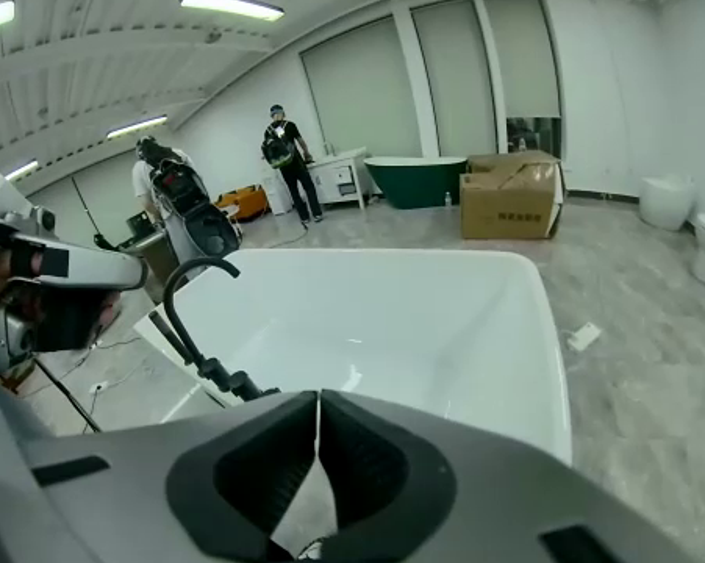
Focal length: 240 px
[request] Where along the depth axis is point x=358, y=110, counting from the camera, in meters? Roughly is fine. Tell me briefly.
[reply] The camera sees point x=358, y=110 at a depth of 3.1m.
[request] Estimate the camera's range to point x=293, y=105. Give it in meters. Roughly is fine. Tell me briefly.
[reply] Along the camera's viewing axis, point x=293, y=105 is 3.3m out.
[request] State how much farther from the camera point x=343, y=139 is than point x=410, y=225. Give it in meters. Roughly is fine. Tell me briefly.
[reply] The difference in camera distance, point x=343, y=139 minus point x=410, y=225, is 0.9m.
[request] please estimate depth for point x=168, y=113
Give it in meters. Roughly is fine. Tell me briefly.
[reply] Looking through the camera, point x=168, y=113 is about 3.6m away.
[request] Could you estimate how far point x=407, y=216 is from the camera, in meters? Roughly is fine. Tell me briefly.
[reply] The scene depth at point x=407, y=216 is 2.8m.
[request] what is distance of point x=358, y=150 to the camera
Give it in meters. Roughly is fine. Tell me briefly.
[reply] The image puts point x=358, y=150 at a depth of 3.2m.
